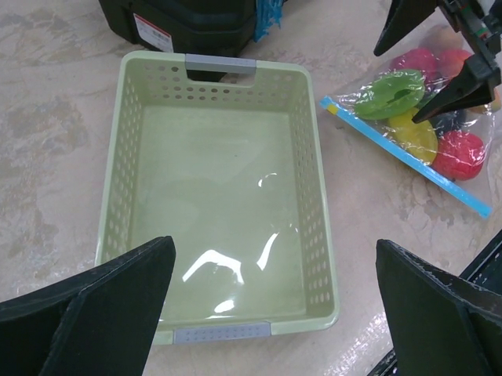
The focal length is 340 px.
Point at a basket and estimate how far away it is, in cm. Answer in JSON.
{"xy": [213, 183], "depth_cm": 41.3}
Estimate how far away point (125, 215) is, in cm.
35.4
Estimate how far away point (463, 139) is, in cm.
44.3
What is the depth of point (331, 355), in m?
0.368
